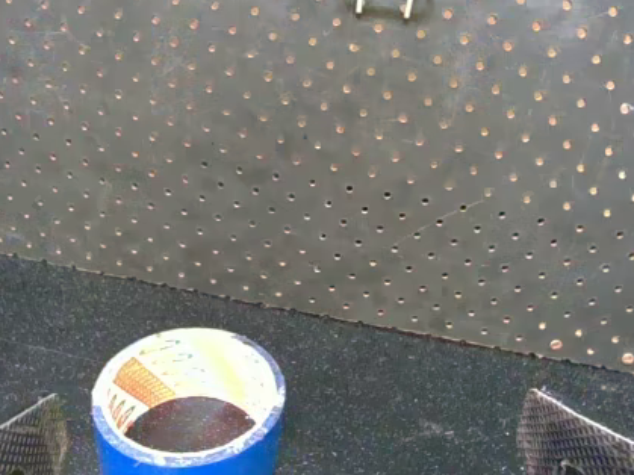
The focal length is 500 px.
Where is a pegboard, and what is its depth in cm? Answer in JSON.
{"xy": [475, 173], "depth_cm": 31.9}
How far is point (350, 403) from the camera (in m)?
0.306
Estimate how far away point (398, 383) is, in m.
0.325
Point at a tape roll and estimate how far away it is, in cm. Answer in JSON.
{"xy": [186, 371], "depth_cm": 27.5}
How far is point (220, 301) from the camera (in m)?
0.382
